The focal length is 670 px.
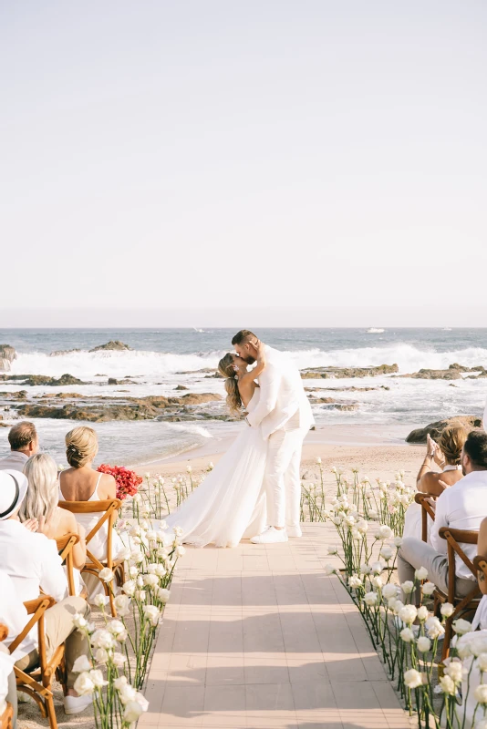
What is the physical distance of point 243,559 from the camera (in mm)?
6121

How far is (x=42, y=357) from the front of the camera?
169 feet

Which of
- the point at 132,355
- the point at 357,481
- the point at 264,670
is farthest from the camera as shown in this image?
the point at 132,355

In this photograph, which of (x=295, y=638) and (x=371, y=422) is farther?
(x=371, y=422)

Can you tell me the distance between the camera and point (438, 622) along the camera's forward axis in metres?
2.83

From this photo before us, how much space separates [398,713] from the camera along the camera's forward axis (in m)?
3.41

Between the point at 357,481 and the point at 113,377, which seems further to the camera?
the point at 113,377

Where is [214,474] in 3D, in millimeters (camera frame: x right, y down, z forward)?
(-290, 1109, 6723)

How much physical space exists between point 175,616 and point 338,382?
101 ft

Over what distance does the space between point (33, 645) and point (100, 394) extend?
1055 inches

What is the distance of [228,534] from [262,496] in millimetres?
560

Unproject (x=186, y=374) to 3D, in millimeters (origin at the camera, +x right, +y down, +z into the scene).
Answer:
(-3663, 615, 42812)

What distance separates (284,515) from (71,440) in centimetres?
284

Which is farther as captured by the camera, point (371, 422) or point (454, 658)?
point (371, 422)

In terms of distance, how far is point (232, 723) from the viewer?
132 inches

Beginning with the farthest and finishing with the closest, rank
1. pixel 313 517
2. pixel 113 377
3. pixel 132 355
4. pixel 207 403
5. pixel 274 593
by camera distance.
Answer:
pixel 132 355 → pixel 113 377 → pixel 207 403 → pixel 313 517 → pixel 274 593

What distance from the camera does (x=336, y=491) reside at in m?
9.73

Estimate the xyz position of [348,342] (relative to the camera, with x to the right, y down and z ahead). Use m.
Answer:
(11.21, -2.38, 70.88)

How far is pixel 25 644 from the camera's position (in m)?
3.21

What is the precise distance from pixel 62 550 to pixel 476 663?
7.36 feet

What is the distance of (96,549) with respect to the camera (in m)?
4.89

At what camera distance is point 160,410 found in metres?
22.9

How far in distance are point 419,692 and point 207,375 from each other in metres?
36.6
